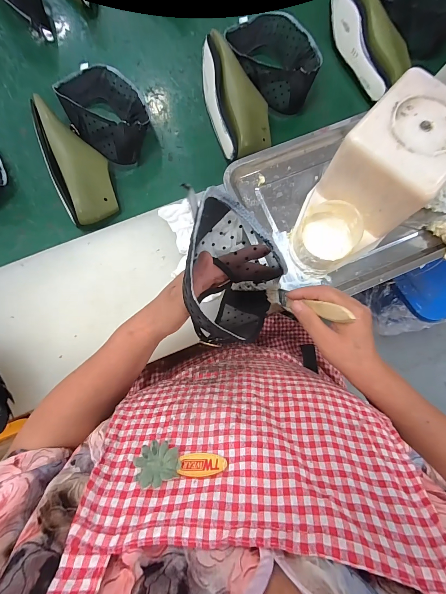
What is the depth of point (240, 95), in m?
0.513
